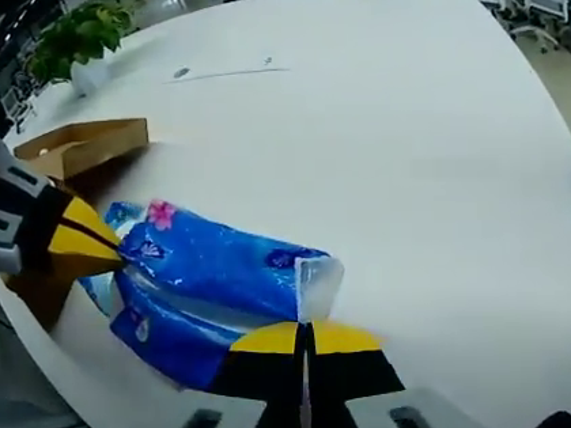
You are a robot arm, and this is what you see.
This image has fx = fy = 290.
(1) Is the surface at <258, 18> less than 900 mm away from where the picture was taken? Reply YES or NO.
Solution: YES
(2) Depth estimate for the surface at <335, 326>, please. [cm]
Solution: 10.3 cm or so.
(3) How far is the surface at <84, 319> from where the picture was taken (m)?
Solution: Depth: 0.258 m.
